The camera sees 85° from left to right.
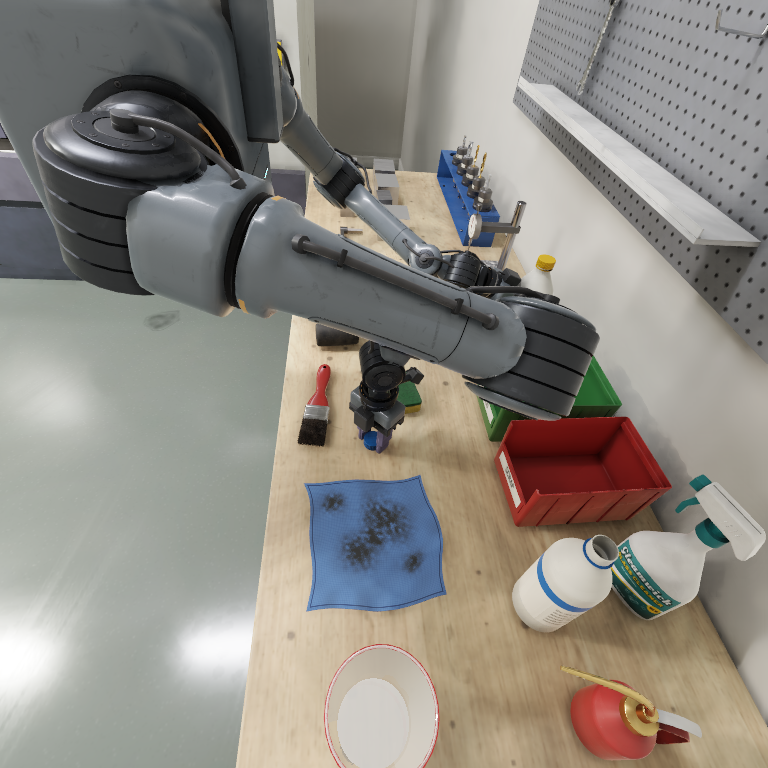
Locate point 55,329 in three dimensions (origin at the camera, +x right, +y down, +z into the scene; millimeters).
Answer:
(-1774, -294, 2254)

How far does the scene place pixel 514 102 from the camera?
4.548ft

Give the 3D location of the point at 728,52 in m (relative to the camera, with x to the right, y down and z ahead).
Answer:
(0.514, -0.495, 0.623)

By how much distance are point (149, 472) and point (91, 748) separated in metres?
0.88

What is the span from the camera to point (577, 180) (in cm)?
105.9

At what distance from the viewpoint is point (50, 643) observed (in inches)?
51.71

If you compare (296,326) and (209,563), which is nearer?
(296,326)

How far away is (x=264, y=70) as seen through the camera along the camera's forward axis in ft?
1.42

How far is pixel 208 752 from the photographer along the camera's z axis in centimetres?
117.4

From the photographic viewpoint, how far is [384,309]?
307 millimetres

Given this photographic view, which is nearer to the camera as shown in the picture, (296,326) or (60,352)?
(296,326)

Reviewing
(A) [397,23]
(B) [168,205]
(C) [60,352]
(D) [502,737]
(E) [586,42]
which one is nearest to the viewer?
(B) [168,205]

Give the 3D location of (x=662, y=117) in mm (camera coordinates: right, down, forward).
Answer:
(500, -479, 750)

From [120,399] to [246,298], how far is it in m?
2.04

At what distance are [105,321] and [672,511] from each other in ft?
8.76

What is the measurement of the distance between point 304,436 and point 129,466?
1.31 m

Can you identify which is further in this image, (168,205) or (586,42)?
(586,42)

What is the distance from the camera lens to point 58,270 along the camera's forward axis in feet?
8.19

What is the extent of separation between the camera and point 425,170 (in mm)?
2932

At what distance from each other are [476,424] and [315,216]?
3.264 ft

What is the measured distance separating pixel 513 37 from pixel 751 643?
5.906 feet

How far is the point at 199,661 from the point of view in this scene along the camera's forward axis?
131.5cm

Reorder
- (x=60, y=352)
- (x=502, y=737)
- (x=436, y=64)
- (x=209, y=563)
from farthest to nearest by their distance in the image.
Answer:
(x=436, y=64) > (x=60, y=352) > (x=209, y=563) > (x=502, y=737)
